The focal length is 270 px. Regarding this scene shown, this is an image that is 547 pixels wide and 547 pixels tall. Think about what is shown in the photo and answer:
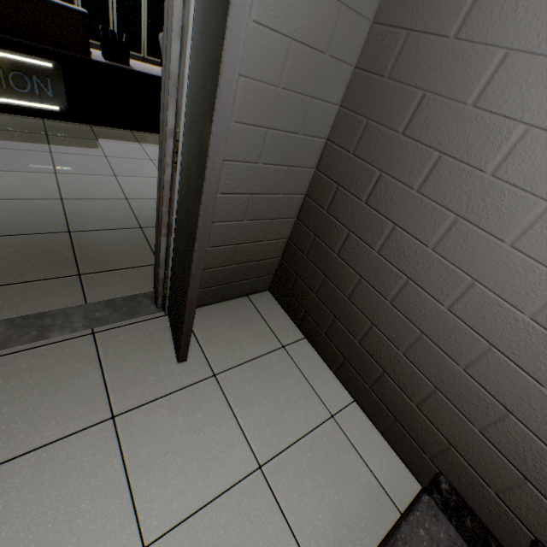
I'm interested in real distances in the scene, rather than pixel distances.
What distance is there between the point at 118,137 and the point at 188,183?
3.52 m

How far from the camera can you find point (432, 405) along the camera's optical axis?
4.24ft

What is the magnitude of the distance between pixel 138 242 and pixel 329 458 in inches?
78.3

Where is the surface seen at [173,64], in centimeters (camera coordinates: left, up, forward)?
(36, 76, 99)

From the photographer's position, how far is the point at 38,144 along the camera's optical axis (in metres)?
2.94

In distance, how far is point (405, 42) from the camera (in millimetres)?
1130

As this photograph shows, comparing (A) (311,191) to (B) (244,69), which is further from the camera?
(A) (311,191)

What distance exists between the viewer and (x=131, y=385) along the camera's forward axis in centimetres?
136

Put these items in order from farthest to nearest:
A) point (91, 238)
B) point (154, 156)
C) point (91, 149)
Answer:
point (154, 156) > point (91, 149) > point (91, 238)

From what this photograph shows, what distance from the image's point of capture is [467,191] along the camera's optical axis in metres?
1.04

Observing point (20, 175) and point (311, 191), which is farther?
point (20, 175)

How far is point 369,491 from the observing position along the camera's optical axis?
1.32m

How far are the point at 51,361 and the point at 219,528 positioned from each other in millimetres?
1075

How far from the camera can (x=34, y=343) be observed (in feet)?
4.54

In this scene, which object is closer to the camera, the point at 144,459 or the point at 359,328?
the point at 144,459

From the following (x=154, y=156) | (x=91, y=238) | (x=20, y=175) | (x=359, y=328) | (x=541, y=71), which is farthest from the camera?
(x=154, y=156)

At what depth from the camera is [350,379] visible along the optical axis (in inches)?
65.7

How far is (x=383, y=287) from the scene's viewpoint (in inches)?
54.8

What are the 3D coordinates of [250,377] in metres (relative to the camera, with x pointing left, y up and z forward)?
(0.13, -0.60, 1.59)

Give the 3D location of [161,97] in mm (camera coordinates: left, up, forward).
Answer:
(481, 762, 1181)

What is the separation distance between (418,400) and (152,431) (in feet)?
4.16

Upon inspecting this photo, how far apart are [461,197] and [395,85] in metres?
0.57

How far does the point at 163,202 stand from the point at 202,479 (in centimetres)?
125
